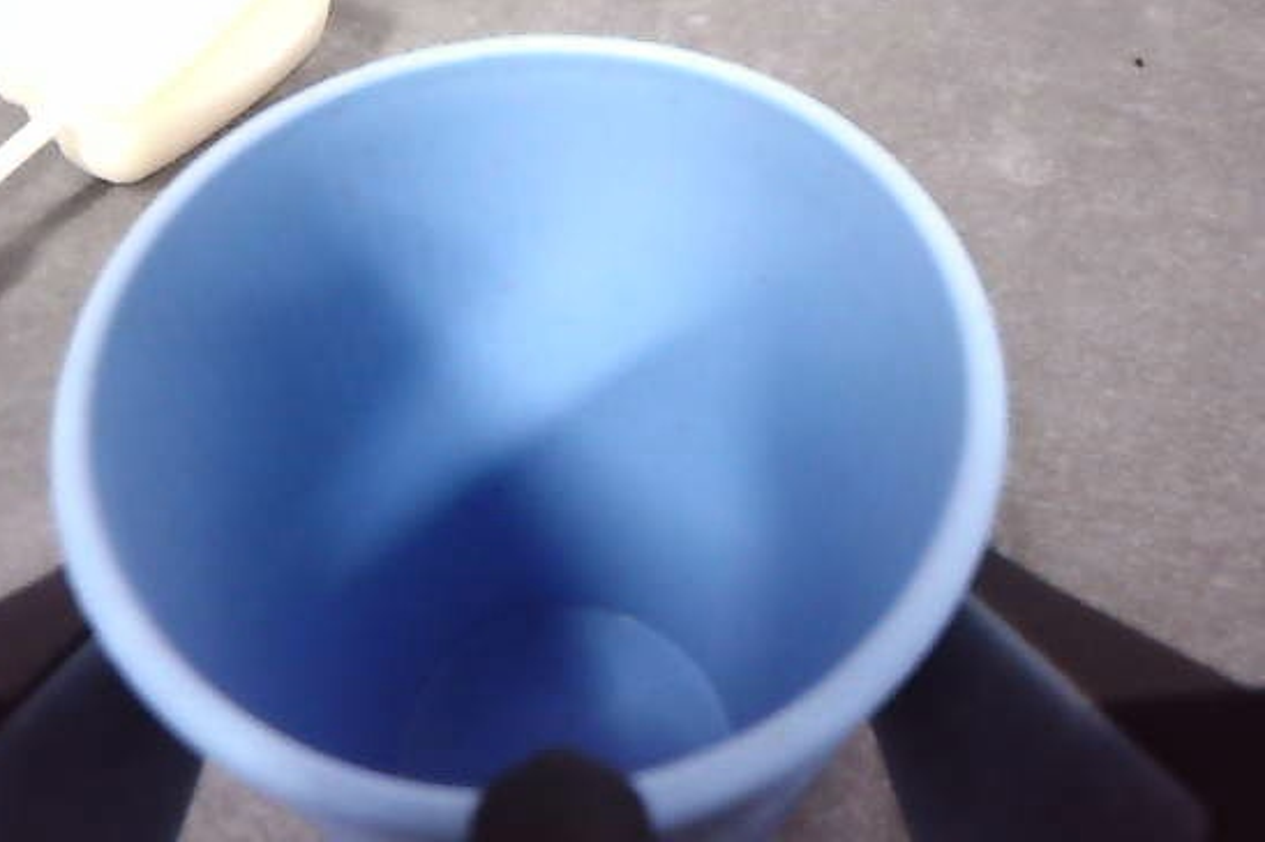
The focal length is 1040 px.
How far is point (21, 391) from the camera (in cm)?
21.6
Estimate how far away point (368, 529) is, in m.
0.132
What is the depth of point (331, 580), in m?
0.124
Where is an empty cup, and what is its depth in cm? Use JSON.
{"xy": [527, 425], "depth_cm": 14.0}
